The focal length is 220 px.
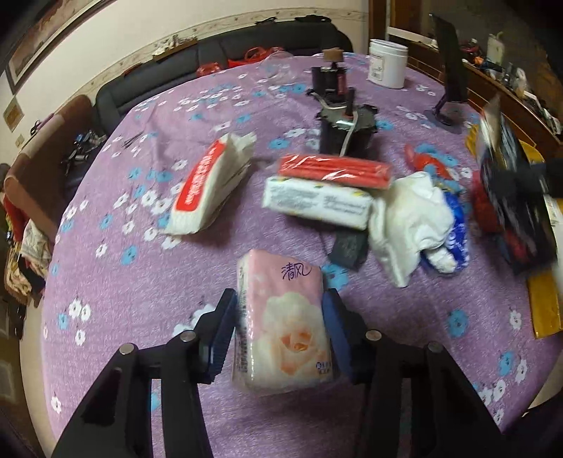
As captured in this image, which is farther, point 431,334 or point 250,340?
point 431,334

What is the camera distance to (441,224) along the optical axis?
12.2cm

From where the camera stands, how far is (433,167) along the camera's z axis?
0.545ft

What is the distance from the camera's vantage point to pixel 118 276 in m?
0.172

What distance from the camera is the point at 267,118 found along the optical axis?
282 mm

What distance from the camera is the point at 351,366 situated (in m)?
0.066

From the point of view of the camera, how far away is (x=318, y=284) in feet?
0.398

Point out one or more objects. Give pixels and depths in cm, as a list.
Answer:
- pink tissue pack (281,323): 10.1 cm
- red pack (334,171): 14.4 cm
- crumpled white cloth (408,218): 13.3 cm
- red-and-white tissue pack (208,183): 16.7 cm
- bench (123,317): 14.9 cm
- white pack (316,200): 14.0 cm

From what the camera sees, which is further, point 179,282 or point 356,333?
point 179,282

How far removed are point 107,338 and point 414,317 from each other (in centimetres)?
26.4

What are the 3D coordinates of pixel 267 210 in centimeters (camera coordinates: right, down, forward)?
(-1.2, -2.4, 19.4)

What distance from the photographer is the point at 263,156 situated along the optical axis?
0.237 metres

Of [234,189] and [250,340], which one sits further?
[234,189]

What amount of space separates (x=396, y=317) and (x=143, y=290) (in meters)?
0.210

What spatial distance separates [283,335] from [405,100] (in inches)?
17.45

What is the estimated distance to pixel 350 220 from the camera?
0.137m

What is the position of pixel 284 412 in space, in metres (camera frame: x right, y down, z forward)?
(0.002, 0.113, 0.106)

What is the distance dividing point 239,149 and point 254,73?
400mm
